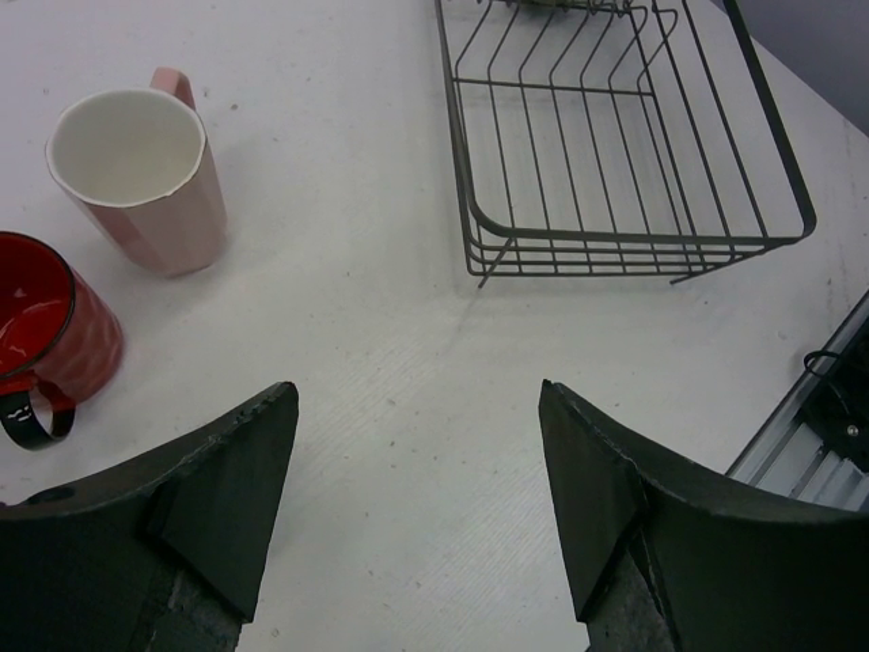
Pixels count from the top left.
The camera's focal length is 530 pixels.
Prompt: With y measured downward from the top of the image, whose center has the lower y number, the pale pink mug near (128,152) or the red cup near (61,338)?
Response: The pale pink mug.

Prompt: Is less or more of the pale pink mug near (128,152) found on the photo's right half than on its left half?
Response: Less.

